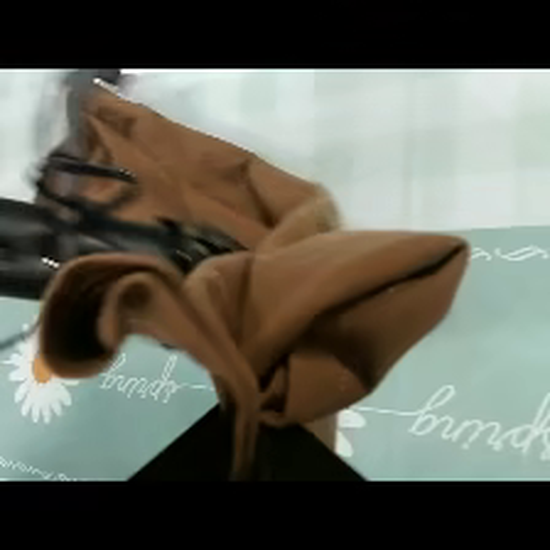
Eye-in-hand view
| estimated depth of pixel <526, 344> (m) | 0.368 |
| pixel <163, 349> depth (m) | 0.533 |
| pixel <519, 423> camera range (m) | 0.364 |
